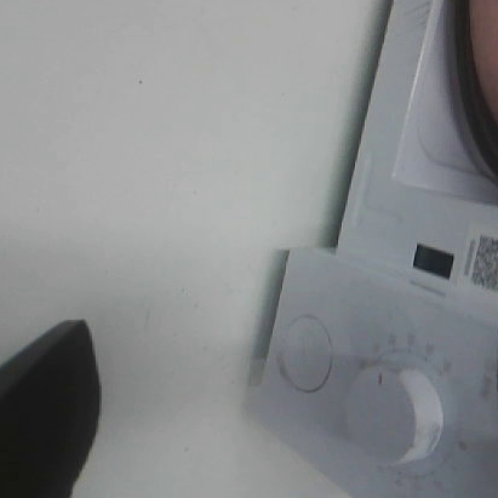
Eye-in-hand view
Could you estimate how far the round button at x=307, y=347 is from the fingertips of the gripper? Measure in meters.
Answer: 0.184 m.
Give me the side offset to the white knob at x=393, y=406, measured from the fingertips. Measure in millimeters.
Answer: Maybe 42 mm to the right.
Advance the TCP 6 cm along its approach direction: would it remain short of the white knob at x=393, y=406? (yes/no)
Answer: yes
